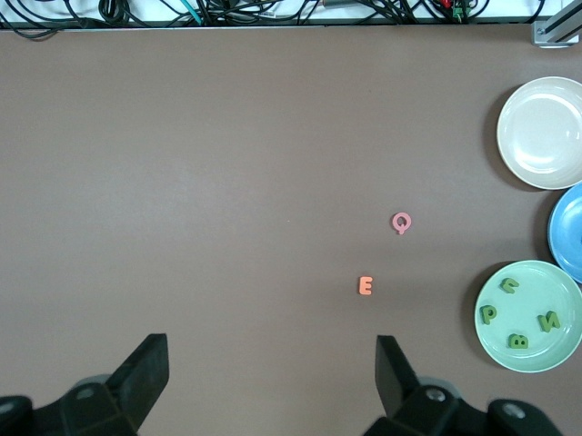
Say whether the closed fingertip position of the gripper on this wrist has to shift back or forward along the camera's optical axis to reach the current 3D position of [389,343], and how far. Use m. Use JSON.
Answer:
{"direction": "back", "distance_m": 0.026}

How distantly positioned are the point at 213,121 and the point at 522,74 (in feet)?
1.871

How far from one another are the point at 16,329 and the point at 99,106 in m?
0.425

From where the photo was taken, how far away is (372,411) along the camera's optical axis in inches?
25.06

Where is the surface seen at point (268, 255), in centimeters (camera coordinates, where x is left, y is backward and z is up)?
(4.5, -63.2, -6.1)

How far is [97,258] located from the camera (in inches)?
24.66

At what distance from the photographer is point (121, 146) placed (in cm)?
62.6

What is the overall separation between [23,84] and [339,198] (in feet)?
1.966

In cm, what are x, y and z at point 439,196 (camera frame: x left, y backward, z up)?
(-26.4, -63.7, 4.6)

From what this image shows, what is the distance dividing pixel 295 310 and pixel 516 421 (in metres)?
0.556

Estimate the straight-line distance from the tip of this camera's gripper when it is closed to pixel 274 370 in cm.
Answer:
51.3

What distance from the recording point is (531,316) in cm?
63.6

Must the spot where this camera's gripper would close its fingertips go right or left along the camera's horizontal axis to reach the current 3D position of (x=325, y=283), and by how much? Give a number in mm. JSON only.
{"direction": "right", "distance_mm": 66}

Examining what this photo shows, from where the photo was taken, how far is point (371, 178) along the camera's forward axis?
0.635 metres

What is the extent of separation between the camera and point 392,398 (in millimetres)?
124

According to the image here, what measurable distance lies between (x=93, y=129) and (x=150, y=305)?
33.2 cm

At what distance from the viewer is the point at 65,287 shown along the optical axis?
625 mm

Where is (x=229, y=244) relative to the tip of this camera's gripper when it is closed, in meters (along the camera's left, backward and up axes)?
(0.105, -0.467, 0.021)

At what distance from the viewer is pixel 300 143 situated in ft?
2.074

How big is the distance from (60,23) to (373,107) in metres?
0.570

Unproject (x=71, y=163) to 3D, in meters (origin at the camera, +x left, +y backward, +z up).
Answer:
(0.398, -0.625, 0.103)

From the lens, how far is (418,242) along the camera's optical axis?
0.637 meters
